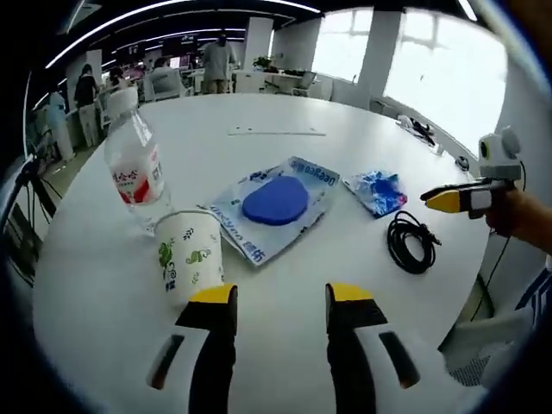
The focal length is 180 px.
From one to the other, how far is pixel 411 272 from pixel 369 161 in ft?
1.050

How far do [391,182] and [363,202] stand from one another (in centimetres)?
11.0

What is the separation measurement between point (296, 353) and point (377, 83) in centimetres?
339.6

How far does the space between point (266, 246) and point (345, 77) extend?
3990 millimetres

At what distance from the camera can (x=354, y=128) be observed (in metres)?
0.652

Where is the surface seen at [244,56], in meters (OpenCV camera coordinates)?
(-1.105, -4.403, 3.956)

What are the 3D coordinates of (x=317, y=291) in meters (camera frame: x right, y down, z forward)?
(0.040, 0.095, 0.183)

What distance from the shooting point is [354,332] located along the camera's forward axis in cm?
6.1

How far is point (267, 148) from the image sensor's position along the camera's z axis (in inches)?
15.41

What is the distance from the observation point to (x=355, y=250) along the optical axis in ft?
0.758

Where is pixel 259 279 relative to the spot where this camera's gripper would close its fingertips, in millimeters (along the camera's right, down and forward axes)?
(-22, 29, 60)

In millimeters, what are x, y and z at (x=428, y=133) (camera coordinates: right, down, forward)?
(1265, -625, 1098)

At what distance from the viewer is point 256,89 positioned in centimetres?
272.7

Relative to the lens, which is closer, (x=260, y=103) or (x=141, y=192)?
(x=141, y=192)

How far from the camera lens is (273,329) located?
14.6 cm

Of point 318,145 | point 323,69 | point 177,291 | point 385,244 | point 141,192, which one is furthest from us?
point 323,69

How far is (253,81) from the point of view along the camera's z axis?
2589mm

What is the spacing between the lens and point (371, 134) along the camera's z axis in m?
0.660

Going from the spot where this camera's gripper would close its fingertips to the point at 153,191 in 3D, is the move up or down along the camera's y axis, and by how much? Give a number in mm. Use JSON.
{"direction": "up", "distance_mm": 65}

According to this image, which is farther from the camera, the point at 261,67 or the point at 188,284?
the point at 261,67

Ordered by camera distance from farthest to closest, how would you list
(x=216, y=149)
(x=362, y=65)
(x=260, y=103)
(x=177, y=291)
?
(x=362, y=65)
(x=260, y=103)
(x=216, y=149)
(x=177, y=291)

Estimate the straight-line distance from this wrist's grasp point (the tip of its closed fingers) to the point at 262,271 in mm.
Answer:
74

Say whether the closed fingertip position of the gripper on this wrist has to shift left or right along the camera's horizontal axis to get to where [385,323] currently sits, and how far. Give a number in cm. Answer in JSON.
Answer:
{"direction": "right", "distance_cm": 5.1}

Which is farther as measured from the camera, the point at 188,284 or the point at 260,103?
the point at 260,103

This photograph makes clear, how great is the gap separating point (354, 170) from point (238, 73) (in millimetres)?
3011

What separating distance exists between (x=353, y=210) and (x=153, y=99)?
2611mm

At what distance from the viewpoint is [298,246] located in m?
0.223
